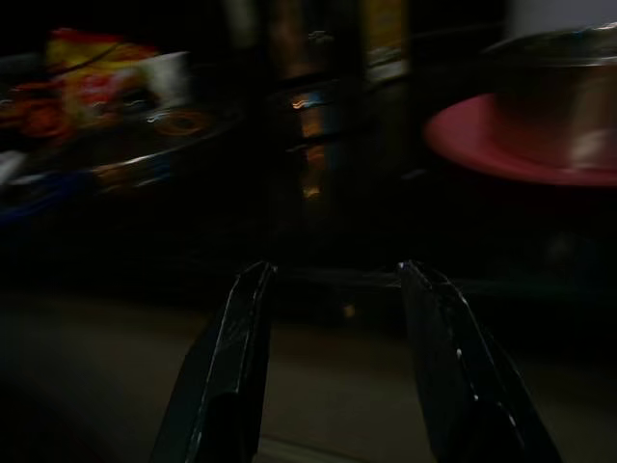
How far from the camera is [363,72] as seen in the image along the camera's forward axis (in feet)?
1.926

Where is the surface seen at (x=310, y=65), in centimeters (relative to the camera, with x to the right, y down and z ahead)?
(0.1, -20.1, 49.1)

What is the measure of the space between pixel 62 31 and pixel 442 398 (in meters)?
0.766

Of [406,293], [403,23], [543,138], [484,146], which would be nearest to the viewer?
[406,293]

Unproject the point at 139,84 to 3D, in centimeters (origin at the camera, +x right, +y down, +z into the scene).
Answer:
(-28.3, -23.4, 65.1)

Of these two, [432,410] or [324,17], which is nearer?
[432,410]

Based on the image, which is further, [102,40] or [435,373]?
[102,40]

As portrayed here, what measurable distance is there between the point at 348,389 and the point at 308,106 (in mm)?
291

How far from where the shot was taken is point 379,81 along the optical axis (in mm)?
598

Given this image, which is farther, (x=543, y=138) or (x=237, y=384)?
(x=543, y=138)

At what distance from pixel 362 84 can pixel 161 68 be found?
35.3cm

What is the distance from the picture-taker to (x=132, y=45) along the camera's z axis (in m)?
0.675

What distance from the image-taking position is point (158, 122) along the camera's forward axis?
47.7cm

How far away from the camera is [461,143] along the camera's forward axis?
0.305 metres

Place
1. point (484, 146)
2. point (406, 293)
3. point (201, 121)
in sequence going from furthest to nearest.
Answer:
1. point (201, 121)
2. point (484, 146)
3. point (406, 293)

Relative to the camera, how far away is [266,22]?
0.468 meters

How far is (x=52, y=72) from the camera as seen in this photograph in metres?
0.628

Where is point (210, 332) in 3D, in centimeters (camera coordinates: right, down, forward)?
(-1.9, 2.1, 7.6)

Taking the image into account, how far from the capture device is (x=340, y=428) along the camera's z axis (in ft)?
1.084

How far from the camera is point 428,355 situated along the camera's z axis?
84 millimetres

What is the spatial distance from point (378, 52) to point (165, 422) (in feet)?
1.993
